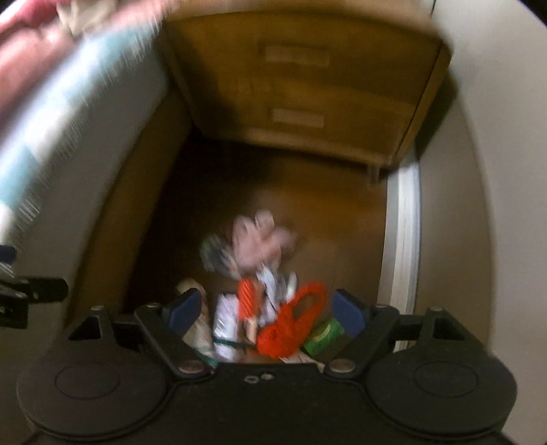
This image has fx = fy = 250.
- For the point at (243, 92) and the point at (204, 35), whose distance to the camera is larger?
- The farther one is the point at (243, 92).
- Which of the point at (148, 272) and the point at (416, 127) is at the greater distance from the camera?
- the point at (148, 272)
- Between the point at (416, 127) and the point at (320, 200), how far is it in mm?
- About 310 millimeters.
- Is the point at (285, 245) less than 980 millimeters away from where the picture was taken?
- yes
